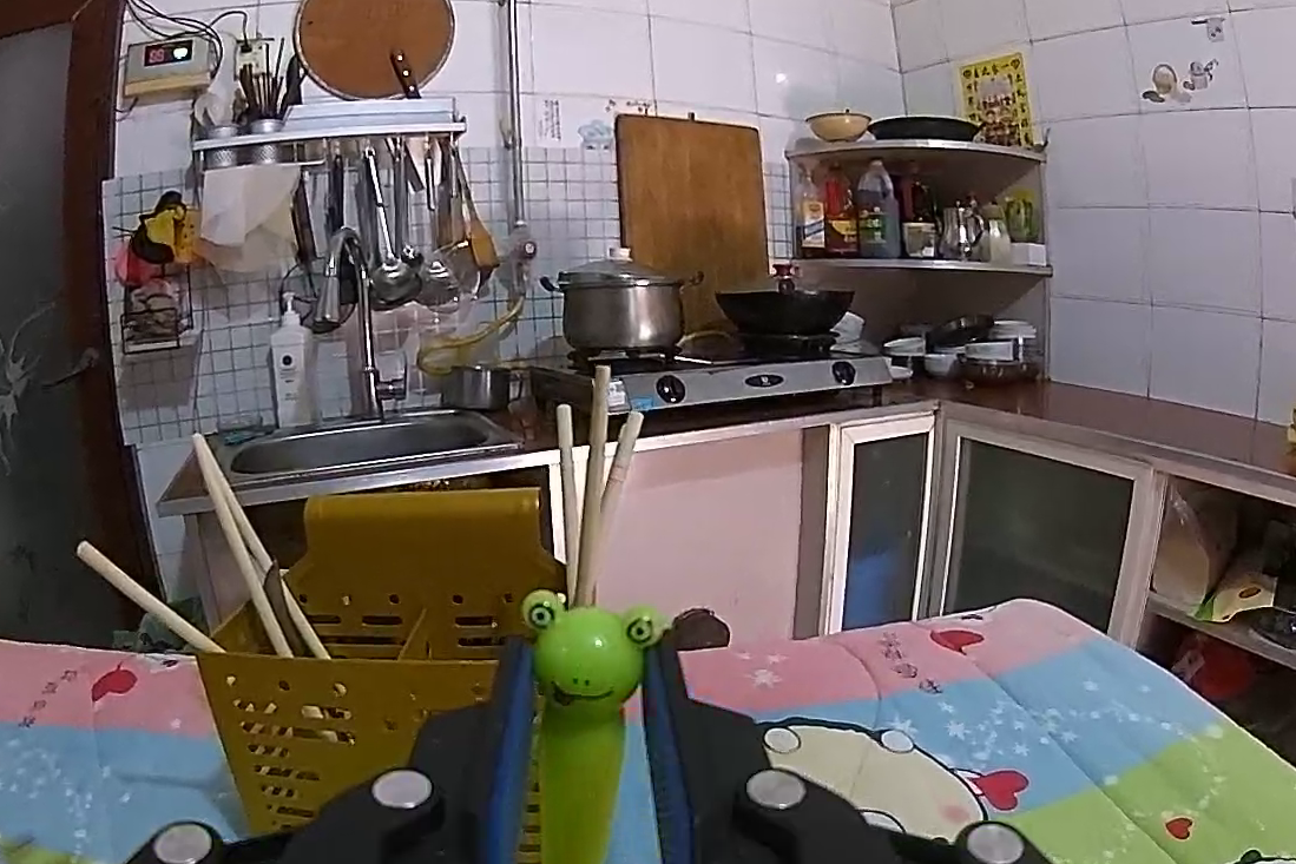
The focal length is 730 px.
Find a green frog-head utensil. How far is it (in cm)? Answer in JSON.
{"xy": [591, 654], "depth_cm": 11.5}
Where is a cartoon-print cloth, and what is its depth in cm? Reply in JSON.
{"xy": [132, 756], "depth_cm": 34.5}
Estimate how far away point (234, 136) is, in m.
1.269
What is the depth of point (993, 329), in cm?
175.2
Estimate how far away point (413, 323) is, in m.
1.551
